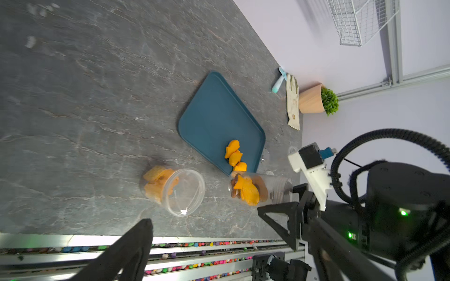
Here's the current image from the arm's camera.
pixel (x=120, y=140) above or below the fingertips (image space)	Above.
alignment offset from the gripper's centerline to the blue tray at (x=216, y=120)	Left: 2.8 cm, then down: 6.8 cm.
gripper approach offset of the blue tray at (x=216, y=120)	35.0 cm.
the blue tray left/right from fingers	Left: 2.8 cm.
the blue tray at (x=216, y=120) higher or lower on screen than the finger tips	Higher.
